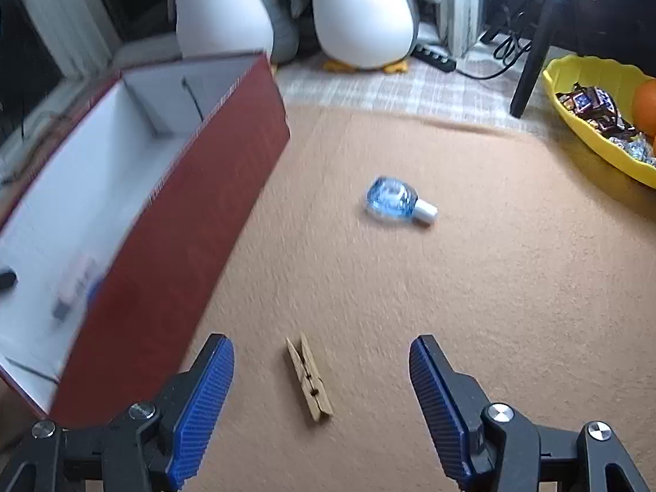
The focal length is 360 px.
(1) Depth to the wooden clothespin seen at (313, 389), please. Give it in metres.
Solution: approx. 0.213 m
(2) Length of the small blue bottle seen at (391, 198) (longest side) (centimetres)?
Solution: approx. 4.9 cm
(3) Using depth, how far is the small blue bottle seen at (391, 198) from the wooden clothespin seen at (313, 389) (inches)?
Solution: approx. 6.1 in
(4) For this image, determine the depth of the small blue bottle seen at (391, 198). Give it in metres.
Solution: approx. 0.277 m
